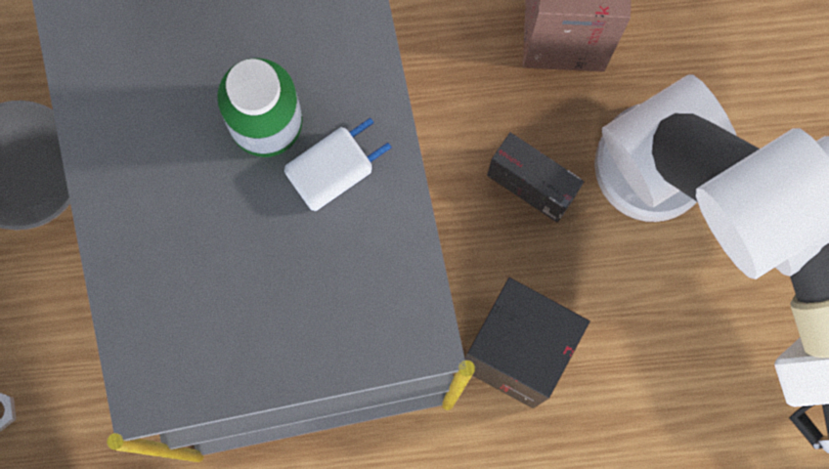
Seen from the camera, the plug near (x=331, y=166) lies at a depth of 122 centimetres.
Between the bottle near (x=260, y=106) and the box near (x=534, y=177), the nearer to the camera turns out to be the bottle.
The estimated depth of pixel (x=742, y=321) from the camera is 174 centimetres.
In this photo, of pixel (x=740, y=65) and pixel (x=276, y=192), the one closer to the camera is pixel (x=276, y=192).
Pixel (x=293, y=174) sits 122 centimetres from the camera.
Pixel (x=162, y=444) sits 144 centimetres from the camera.
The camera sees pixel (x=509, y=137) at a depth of 167 centimetres.
